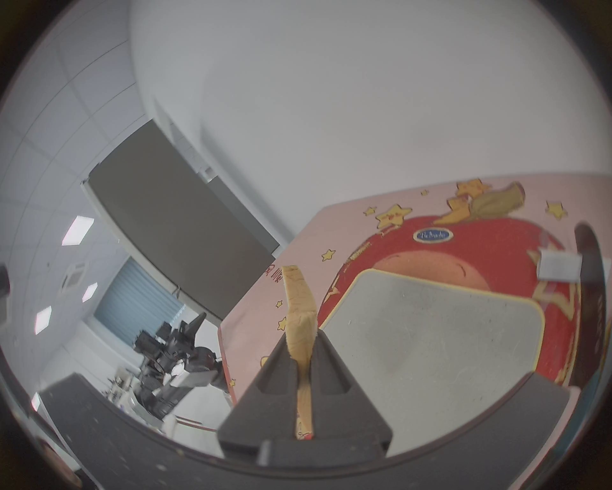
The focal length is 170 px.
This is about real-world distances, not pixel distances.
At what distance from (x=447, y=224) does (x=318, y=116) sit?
0.39 m

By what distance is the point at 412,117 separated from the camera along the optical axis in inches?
9.32

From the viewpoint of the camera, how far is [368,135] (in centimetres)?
33.0

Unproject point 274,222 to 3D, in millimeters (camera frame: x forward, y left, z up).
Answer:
(1136, 217, 155)

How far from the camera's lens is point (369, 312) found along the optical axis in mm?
206

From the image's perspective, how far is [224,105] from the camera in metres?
0.52

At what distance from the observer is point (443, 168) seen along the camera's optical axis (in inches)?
10.52

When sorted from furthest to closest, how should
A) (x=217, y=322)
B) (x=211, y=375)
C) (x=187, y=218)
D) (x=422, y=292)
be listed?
1. (x=217, y=322)
2. (x=187, y=218)
3. (x=211, y=375)
4. (x=422, y=292)

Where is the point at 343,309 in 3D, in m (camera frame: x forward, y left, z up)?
(0.239, -0.058, -0.098)

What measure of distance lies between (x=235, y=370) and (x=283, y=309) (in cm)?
16.6

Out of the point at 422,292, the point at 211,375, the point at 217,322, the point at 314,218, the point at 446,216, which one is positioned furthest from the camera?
the point at 217,322

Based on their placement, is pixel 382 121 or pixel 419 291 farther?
pixel 382 121

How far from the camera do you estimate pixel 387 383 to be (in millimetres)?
126

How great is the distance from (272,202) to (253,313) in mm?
679

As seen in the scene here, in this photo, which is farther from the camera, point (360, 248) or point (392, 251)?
point (360, 248)

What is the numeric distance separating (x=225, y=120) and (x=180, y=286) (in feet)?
2.65

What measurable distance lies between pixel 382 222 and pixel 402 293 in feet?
0.62

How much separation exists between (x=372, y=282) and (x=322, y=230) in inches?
11.23

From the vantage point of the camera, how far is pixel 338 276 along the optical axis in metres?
0.31

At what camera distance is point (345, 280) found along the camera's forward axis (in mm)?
287

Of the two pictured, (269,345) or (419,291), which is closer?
(419,291)

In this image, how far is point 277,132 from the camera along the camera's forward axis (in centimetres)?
49.5

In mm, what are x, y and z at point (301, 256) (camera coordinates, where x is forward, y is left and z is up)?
(463, 10, -32)
